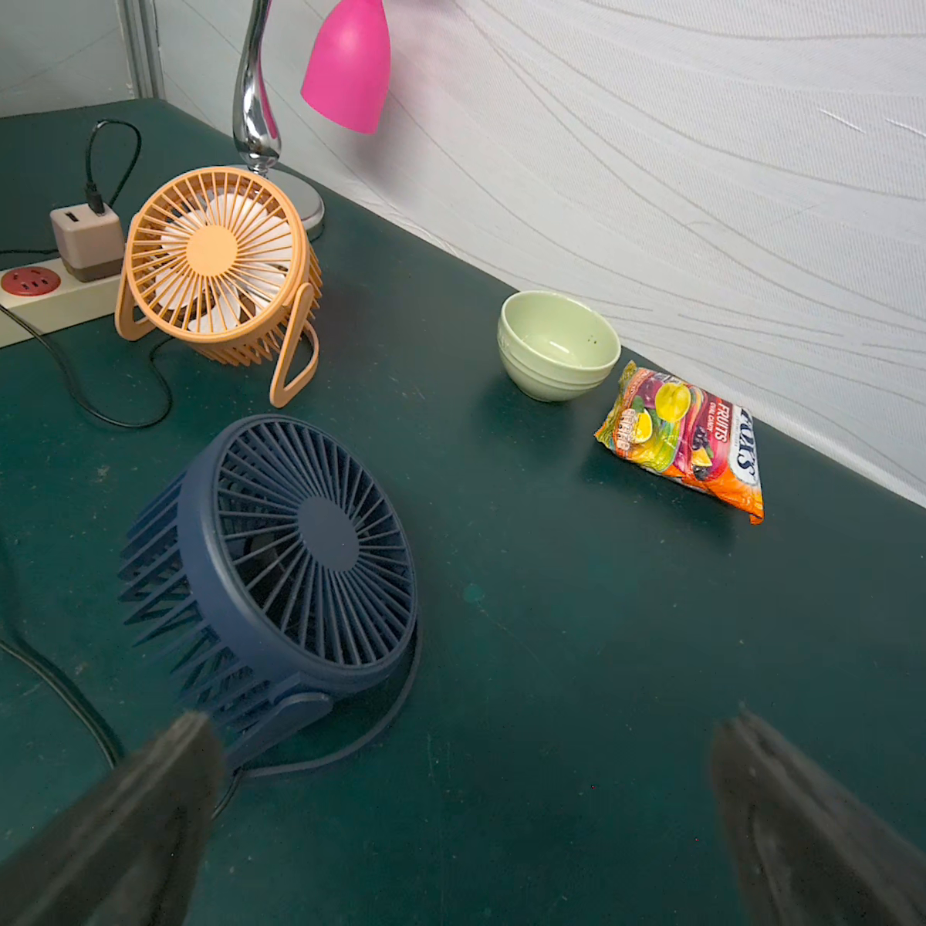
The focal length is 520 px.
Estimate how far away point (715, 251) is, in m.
0.55
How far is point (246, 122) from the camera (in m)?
0.55
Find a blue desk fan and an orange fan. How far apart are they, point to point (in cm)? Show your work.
Blue desk fan: at (292, 562), depth ≈ 22.3 cm
Orange fan: at (213, 249), depth ≈ 38.2 cm
Offset across the image ≈ 21.3 cm
Depth offset = 38.2 - 22.3 = 15.9 cm
Straight-line distance = sqrt(offset across the image^2 + depth offset^2) = sqrt(21.3^2 + 15.9^2) = 26.6 cm
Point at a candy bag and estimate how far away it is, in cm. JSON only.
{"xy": [685, 437], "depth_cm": 46.2}
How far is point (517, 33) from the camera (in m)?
0.53
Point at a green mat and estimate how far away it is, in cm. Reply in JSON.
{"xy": [622, 641], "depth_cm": 36.0}
